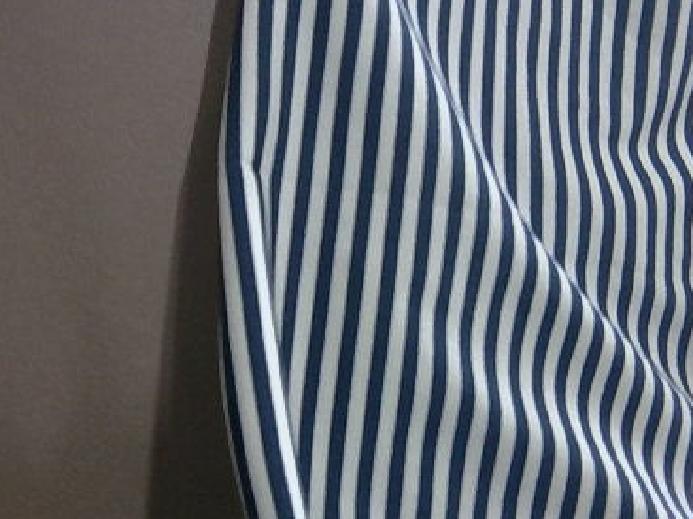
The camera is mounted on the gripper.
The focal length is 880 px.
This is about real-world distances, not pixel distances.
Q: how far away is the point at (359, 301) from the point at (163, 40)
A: 6.5 cm
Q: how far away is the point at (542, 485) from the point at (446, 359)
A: 3.4 cm
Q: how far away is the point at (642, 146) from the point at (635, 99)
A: 1.2 cm
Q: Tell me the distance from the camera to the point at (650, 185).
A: 22.3 cm
